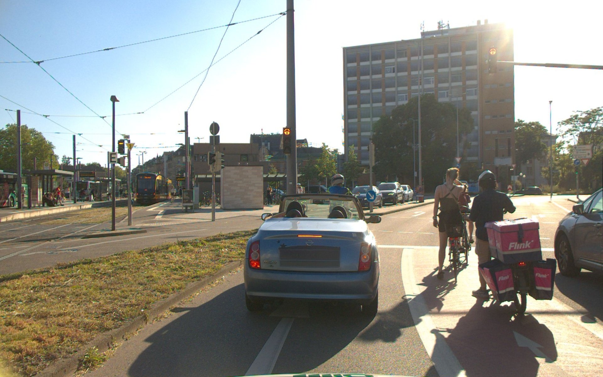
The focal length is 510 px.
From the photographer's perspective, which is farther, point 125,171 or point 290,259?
point 125,171

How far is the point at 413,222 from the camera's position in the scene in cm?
2103

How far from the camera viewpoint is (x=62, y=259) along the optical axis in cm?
1121

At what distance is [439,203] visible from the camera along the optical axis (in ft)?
28.6

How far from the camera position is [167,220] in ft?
82.1

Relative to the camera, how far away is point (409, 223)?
2039 cm

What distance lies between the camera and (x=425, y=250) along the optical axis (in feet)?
40.8

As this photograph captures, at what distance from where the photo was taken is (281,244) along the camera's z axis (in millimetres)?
5845

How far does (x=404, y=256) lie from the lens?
11.3 meters

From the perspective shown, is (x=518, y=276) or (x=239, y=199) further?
(x=239, y=199)

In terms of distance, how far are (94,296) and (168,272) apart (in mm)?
1866

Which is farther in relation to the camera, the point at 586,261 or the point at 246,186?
the point at 246,186

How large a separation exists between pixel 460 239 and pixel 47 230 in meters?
17.8

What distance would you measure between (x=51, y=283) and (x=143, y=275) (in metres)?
1.28

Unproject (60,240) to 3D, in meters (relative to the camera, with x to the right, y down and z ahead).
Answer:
(-7.84, 1.66, 16.19)

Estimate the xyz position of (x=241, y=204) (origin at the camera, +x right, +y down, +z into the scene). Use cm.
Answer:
(-441, 127, 3451)

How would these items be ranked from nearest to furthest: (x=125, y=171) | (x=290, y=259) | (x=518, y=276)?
(x=290, y=259)
(x=518, y=276)
(x=125, y=171)

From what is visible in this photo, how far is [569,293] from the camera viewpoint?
7.52 meters

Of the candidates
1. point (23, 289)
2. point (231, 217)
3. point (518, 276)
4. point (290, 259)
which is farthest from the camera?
point (231, 217)

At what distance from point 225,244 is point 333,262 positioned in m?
6.16

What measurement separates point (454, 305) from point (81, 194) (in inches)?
2488

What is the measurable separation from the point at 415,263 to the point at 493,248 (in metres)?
3.22

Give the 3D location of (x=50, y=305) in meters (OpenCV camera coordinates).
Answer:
(-3.05, 1.36, 6.05)
